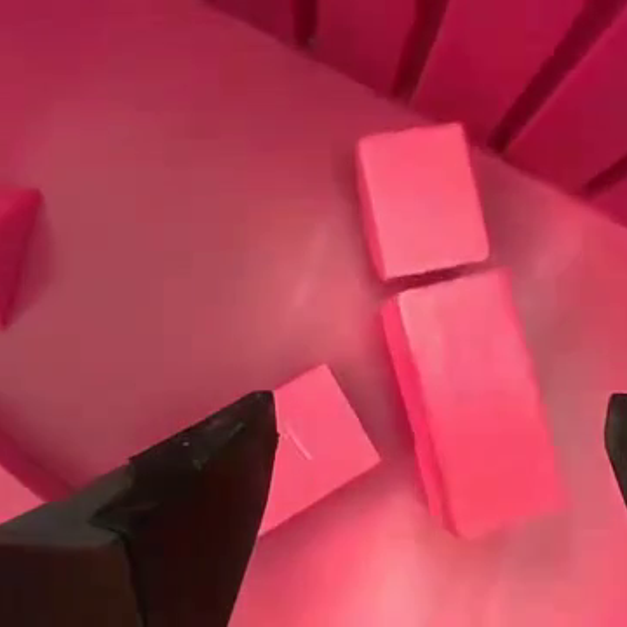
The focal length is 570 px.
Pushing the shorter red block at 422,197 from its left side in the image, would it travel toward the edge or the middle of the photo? the edge
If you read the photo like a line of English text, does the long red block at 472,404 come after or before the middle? after
